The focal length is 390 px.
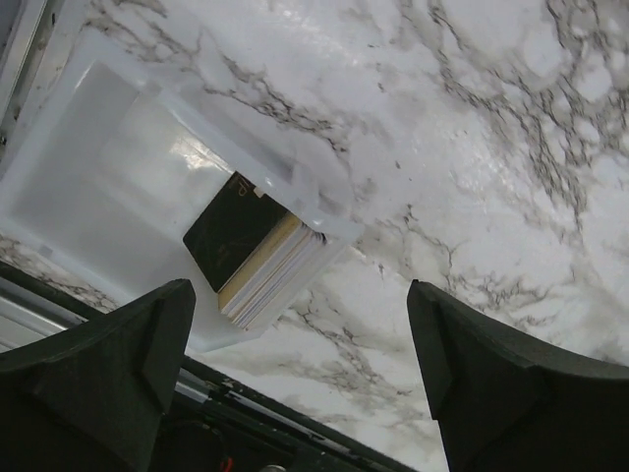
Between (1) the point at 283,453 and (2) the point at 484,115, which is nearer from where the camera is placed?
(2) the point at 484,115

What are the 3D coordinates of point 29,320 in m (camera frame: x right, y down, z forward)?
(-0.243, 0.067, 0.322)

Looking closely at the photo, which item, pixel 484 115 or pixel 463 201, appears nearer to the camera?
pixel 484 115

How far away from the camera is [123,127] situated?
10.37 inches

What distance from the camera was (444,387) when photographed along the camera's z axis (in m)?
0.11

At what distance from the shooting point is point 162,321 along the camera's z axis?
118mm

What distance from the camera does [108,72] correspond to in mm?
184

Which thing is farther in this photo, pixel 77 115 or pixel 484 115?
pixel 484 115

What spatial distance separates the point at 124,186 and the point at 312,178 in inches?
5.41

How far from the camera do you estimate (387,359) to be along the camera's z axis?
1.140ft

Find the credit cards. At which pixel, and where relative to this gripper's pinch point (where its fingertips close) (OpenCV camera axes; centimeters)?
[257, 258], offset (-3.2, -0.7, 10.3)

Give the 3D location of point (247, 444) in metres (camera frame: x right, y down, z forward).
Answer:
(-0.070, 0.203, 0.380)

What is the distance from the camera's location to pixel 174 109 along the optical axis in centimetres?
18.6

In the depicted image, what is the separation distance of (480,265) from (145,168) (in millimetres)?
267

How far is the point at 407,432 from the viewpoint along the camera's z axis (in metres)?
0.39

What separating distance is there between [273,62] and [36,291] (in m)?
0.27

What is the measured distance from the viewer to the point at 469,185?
28.4 cm

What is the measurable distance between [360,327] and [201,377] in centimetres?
15.3
